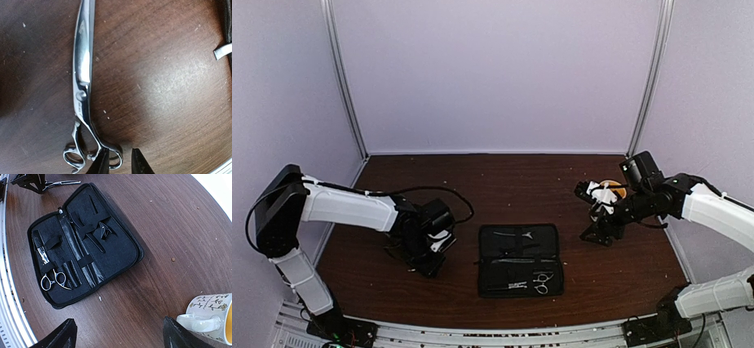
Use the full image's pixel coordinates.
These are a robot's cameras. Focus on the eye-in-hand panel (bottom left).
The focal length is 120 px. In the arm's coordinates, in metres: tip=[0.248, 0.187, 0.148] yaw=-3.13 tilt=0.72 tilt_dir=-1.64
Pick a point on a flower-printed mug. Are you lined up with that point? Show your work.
Flower-printed mug: pixel (208, 319)
Spot straight below the gripper: (114, 310)
Offset right in the picture ≈ 0.137 m
Offset up in the picture ≈ -0.022 m
Picture right, in the arm's axes = (cos(yaw), sin(yaw)) = (cos(-3.13), sin(-3.13)) = (-1.000, -0.012)
Picture up, in the arm's axes = (-sin(yaw), cos(yaw)) = (0.012, -1.000)
Move = offset right · picture right + offset up · picture up = 0.137 · (-1.000, -0.012) + (-0.022) · (0.012, -1.000) = (-0.137, 0.020) m
New position = tip + move = (0.248, 0.187) + (-0.137, 0.020) = (0.111, 0.207) m
Distance to move = √((-0.137)² + 0.020²) = 0.138 m
Lined up (within 0.02 m)? 0.138 ≥ 0.02, so no
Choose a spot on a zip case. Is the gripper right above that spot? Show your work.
Zip case: pixel (123, 252)
Spot straight below the gripper: (114, 310)
Offset right in the picture ≈ 0.015 m
Offset up in the picture ≈ 0.102 m
Picture right, in the arm's axes = (cos(yaw), sin(yaw)) = (cos(-3.13), sin(-3.13)) = (-1.000, -0.012)
Picture up, in the arm's axes = (-sin(yaw), cos(yaw)) = (0.012, -1.000)
Move = offset right · picture right + offset up · picture up = 0.015 · (-1.000, -0.012) + 0.102 · (0.012, -1.000) = (-0.014, -0.102) m
New position = tip + move = (0.248, 0.187) + (-0.014, -0.102) = (0.234, 0.085) m
Distance to move = √((-0.014)² + (-0.102)²) = 0.103 m
Lined up (within 0.02 m)? 0.103 ≥ 0.02, so no
